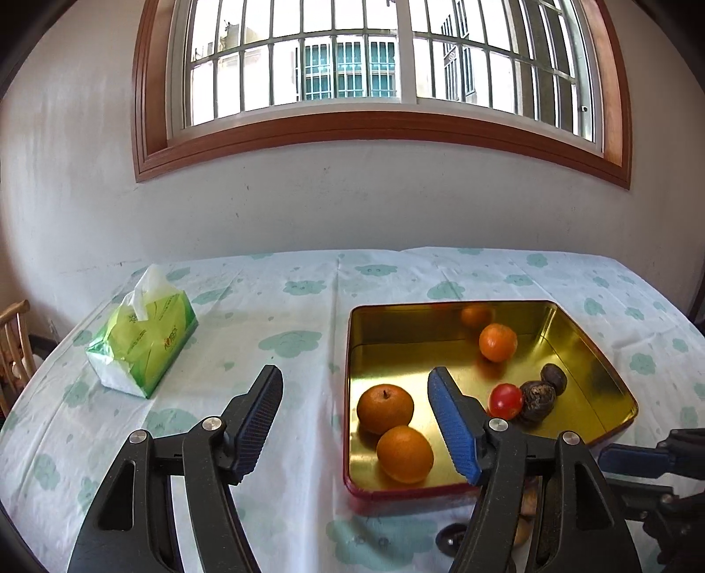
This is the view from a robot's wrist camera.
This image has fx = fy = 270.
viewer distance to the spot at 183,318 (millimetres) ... 278
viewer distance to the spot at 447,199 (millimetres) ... 580
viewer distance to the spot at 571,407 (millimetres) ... 180
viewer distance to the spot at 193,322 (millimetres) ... 304
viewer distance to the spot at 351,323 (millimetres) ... 247
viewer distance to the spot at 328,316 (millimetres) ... 329
